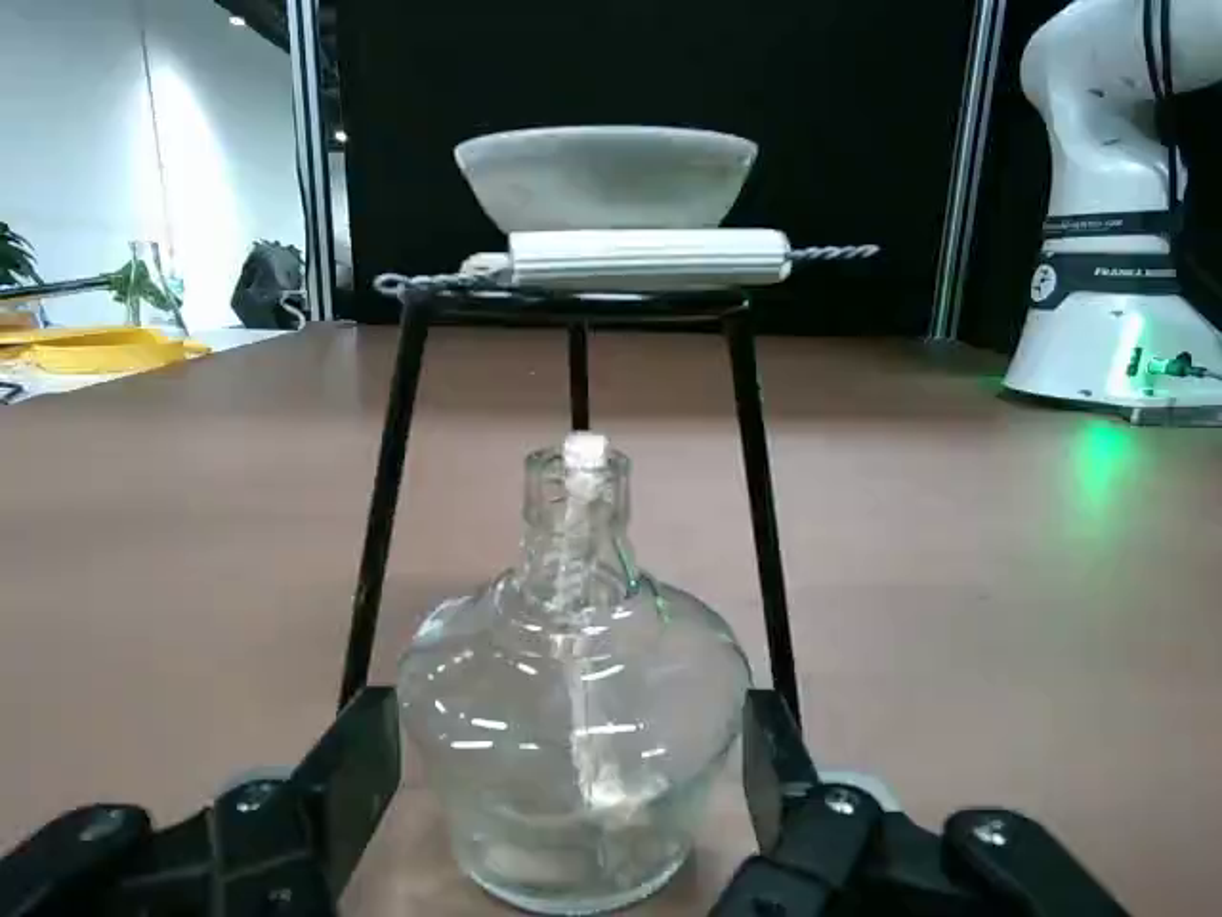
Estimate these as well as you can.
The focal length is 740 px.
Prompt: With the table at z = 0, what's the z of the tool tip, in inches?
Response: 1.7in

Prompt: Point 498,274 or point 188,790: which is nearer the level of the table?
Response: point 188,790

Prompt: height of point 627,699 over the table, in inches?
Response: 2.0in

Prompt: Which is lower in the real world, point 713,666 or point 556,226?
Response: point 713,666

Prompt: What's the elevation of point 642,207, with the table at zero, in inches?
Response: 5.7in

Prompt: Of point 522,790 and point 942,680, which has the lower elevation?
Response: point 942,680

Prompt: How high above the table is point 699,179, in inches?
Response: 5.9in

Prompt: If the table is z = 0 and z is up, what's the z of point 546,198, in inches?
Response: 5.7in

